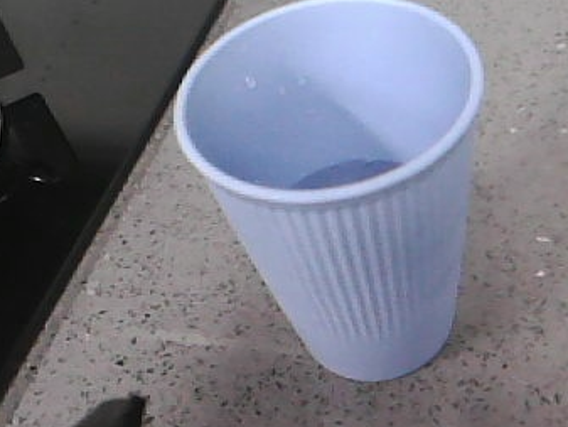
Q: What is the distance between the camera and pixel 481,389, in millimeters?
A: 266 mm
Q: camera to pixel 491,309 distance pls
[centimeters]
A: 28.6 cm
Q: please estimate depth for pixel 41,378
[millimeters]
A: 308 mm
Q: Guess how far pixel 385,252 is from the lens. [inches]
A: 8.4 in
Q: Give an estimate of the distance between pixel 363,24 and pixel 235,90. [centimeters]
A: 4.2 cm
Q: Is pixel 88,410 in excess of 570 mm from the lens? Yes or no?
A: no
